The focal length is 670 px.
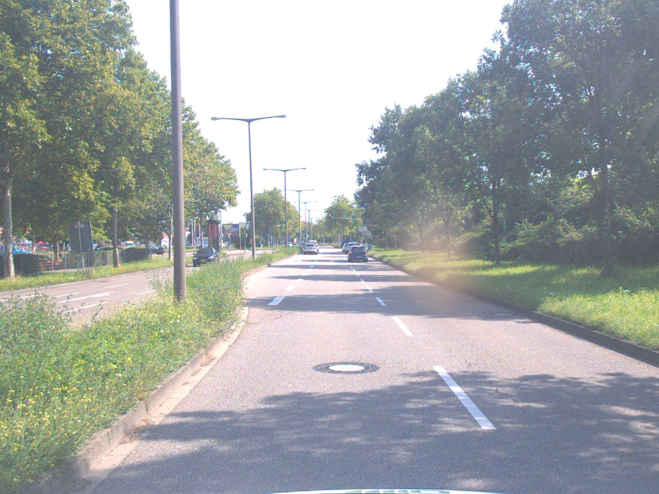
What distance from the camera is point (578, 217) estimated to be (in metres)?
32.8

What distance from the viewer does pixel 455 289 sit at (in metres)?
23.7

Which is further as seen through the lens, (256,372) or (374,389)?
(256,372)

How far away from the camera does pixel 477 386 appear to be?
290 inches

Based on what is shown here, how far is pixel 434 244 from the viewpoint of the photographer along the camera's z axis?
6993 cm

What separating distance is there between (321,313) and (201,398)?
27.5ft

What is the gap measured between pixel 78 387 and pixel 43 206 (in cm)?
4613

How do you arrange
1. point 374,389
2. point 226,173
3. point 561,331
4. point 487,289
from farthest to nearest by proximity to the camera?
point 226,173, point 487,289, point 561,331, point 374,389

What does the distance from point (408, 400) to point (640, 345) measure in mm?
4743

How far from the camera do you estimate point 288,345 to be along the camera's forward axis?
1022 centimetres

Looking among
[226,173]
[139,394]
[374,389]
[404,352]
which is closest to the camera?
[139,394]

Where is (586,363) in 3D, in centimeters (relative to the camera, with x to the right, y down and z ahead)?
(341, 148, 869)

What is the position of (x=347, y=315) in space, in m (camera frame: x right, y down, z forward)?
(0.40, 1.44, 14.56)

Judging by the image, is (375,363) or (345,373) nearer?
(345,373)

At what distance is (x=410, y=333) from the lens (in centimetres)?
1157

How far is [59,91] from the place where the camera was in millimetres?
30453

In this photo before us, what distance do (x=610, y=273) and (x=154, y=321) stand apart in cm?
1575

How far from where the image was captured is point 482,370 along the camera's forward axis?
27.0ft

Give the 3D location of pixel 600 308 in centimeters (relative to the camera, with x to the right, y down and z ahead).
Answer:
(499, 108, 1204)

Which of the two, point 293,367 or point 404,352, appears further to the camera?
point 404,352

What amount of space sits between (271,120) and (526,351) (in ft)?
130

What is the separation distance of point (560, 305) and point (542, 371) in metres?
5.78

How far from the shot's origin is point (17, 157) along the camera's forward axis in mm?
30868
